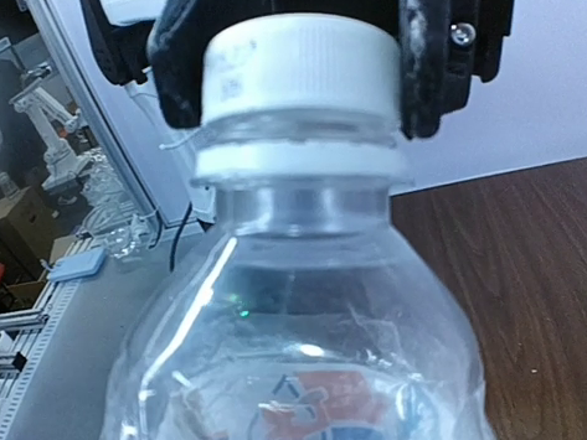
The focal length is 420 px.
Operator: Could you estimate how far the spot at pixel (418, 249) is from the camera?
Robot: around 56.9 cm
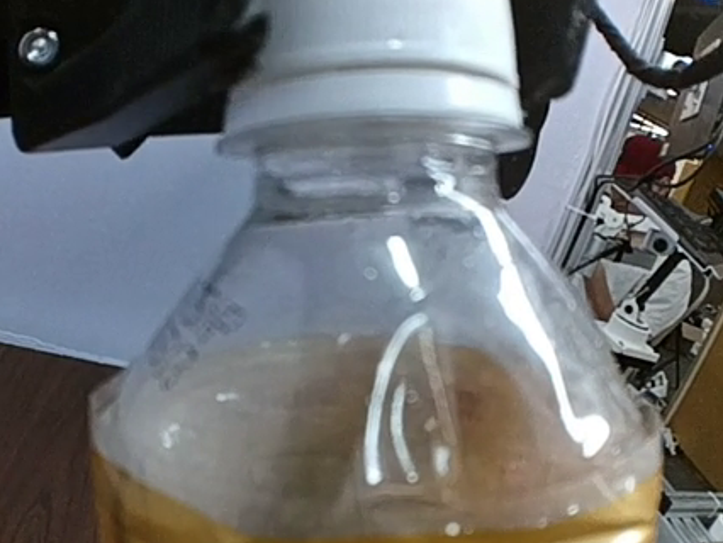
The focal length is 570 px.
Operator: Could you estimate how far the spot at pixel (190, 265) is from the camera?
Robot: around 68.8 cm
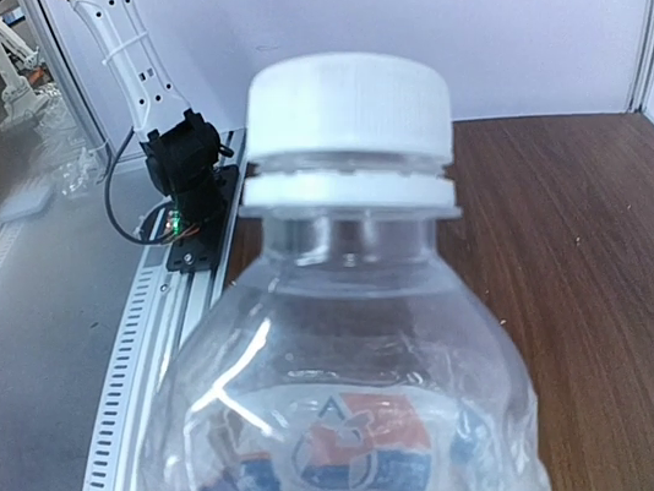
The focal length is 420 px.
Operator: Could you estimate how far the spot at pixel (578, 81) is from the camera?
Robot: around 59.8 cm
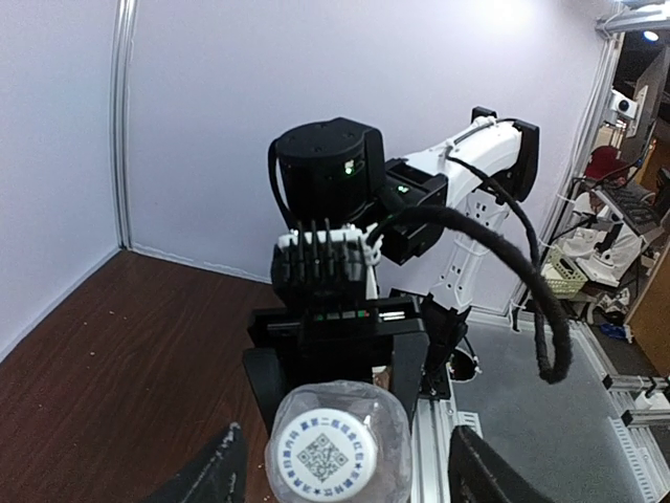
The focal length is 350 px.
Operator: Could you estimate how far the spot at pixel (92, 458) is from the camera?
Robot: around 33.6 cm
